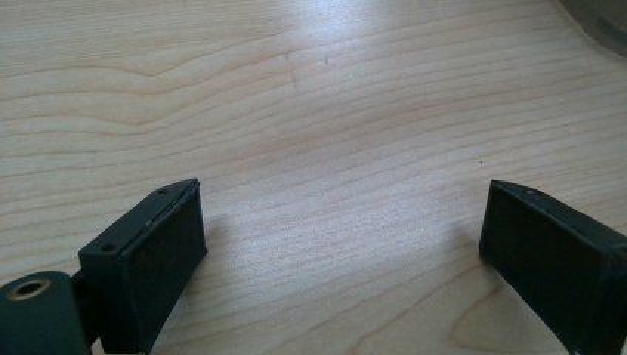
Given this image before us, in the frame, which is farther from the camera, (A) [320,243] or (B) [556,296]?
(A) [320,243]

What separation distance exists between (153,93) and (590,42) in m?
0.191

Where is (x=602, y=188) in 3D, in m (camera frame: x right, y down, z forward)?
(0.099, 0.004, 0.109)

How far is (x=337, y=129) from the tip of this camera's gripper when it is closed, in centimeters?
2.6

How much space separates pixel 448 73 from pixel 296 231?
0.092 metres

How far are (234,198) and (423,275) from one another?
0.064 meters

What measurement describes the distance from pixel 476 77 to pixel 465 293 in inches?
3.48

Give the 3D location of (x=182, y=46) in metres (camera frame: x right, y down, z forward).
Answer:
(-0.057, -0.058, 0.140)

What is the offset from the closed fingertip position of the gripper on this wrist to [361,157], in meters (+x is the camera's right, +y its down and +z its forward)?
(0.007, -0.015, 0.001)

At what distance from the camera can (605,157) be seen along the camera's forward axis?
0.378 ft

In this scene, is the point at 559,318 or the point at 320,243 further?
the point at 320,243

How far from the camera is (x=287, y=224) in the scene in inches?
4.05

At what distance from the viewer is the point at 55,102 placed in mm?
125

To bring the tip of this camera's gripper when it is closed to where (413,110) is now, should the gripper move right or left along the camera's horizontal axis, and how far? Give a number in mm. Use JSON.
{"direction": "right", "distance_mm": 29}

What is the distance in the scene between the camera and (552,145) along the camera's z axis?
11.7cm

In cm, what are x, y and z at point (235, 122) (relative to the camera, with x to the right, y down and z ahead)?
(-2.9, -2.1, 12.1)

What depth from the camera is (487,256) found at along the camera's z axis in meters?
0.095

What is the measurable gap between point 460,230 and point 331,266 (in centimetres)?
4.3

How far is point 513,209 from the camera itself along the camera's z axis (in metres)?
0.075

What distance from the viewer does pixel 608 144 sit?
118 millimetres

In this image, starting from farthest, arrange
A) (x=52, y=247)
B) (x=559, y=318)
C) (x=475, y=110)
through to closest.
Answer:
1. (x=475, y=110)
2. (x=52, y=247)
3. (x=559, y=318)

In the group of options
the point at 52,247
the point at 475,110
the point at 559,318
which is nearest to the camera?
the point at 559,318

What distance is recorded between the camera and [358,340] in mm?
88

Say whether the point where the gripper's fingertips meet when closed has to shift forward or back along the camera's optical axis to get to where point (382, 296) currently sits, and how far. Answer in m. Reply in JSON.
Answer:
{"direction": "back", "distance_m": 0.021}

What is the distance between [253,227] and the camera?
0.102 metres

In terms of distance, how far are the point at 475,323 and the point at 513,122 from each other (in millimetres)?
77

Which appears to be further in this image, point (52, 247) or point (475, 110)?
point (475, 110)
